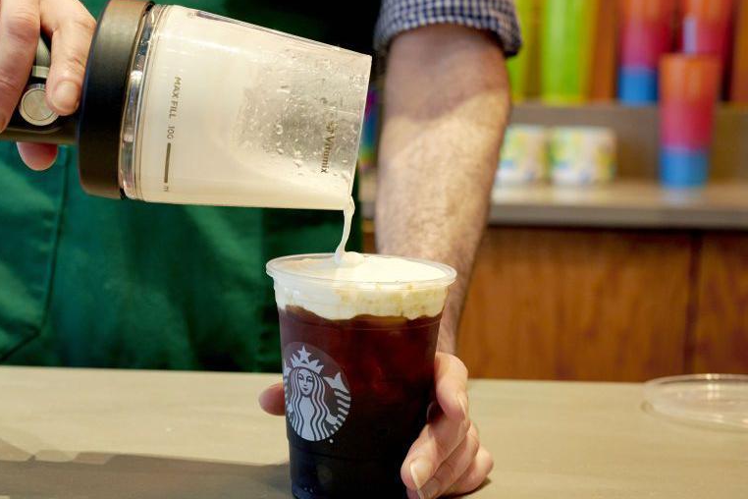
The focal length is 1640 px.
From the camera's viewpoint, the farther of the green tumbler @ (568,32) and the clear blender jar is the green tumbler.
The clear blender jar measures 0.10 m across.
A string stretched from the clear blender jar @ (239,114) to the clear plastic cup @ (355,369) would measure 0.15 m.
